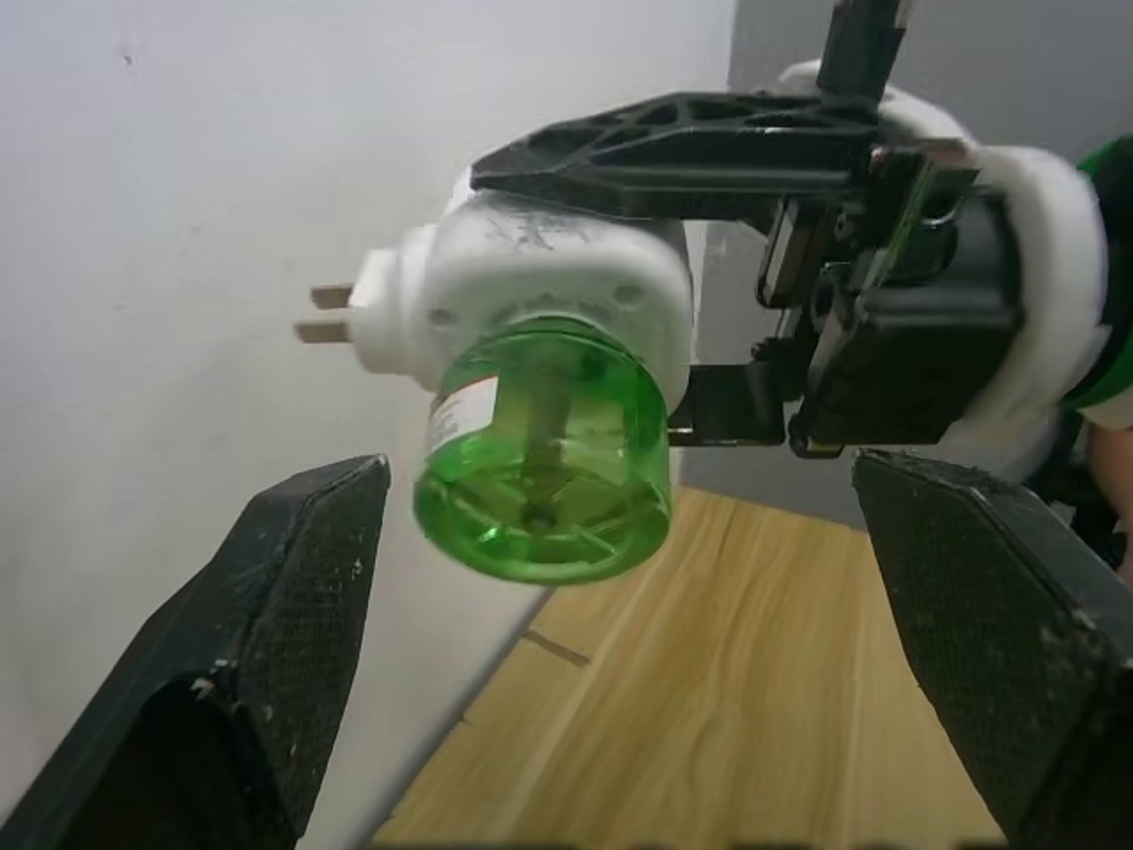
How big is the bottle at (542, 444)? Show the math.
Actual span ≈ 4.3 cm
Endpoints: (542, 317), (542, 583)
Apparent span = 583 - 317 = 266 px
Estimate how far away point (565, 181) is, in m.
0.112
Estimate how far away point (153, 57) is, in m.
0.177
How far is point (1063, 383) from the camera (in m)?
0.120
